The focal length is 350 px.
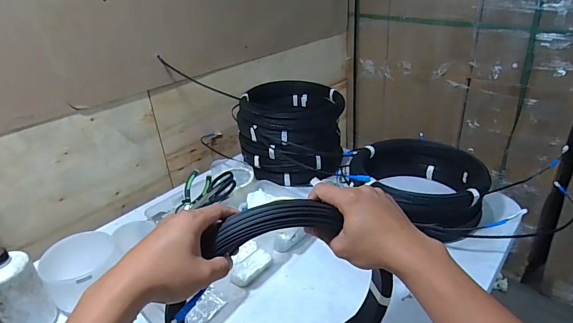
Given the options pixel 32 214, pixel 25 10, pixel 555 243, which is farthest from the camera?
pixel 555 243

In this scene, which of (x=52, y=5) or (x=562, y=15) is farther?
(x=562, y=15)

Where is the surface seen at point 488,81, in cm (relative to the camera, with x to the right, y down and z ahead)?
(71.0, -28.1, 124.2)

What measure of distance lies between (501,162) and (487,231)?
0.726 metres

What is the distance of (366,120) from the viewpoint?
1683 millimetres

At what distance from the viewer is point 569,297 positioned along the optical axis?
134.7cm

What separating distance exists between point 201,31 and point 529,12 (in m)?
1.001

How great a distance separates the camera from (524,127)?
1.228 meters

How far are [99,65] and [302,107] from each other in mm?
554

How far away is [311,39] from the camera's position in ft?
4.513

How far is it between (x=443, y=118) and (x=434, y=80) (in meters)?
0.154

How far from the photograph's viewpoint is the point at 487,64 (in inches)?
48.23

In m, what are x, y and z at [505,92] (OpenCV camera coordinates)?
(0.754, -0.236, 1.217)

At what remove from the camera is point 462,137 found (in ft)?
4.544

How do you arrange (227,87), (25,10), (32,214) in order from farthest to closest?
(227,87), (32,214), (25,10)

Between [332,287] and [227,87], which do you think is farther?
[227,87]

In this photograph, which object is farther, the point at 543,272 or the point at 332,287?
the point at 543,272

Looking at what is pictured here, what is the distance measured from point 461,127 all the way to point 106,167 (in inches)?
49.02

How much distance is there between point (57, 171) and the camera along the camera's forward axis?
85.2cm

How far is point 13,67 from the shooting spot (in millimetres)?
732

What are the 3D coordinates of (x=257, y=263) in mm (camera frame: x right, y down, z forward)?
(-55, 194, 677)

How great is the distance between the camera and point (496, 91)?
1237 millimetres

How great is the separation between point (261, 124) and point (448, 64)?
848mm
